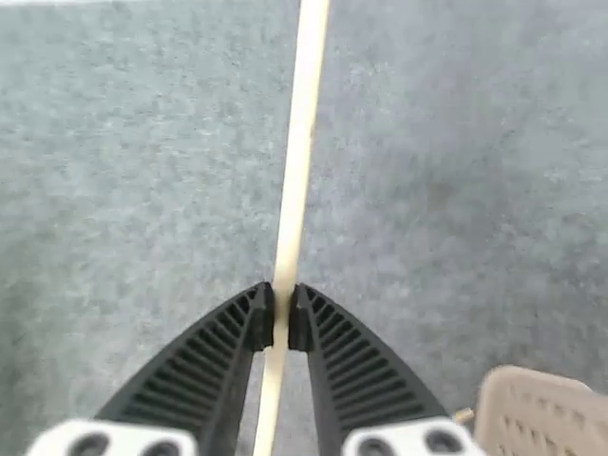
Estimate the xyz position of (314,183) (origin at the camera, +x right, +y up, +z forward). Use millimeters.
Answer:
(11, 26, 292)

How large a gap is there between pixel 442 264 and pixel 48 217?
0.272m

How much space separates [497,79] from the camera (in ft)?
0.966

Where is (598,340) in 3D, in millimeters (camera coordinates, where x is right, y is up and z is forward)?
(181, -71, 261)

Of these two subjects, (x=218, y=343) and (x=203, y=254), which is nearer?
(x=218, y=343)

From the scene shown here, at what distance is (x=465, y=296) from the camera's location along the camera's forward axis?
27.1cm

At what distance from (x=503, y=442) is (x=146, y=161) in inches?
11.42

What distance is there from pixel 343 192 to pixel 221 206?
0.083 metres

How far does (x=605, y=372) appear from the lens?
258 millimetres

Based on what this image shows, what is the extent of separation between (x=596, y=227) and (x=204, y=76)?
0.921 ft

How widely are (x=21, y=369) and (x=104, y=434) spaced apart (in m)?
0.270

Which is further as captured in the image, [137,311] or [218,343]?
[137,311]

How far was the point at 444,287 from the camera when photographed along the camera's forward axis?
0.895 ft

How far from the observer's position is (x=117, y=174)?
30.7cm

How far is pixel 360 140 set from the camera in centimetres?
29.4

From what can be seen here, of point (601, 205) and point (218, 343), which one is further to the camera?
point (601, 205)

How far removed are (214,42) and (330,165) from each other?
0.420 feet

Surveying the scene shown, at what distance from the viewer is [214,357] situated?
10.0 cm

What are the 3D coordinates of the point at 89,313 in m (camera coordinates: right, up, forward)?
(-0.141, -0.061, 0.292)

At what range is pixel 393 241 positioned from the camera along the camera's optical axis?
280 millimetres

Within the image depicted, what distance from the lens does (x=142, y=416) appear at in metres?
0.082
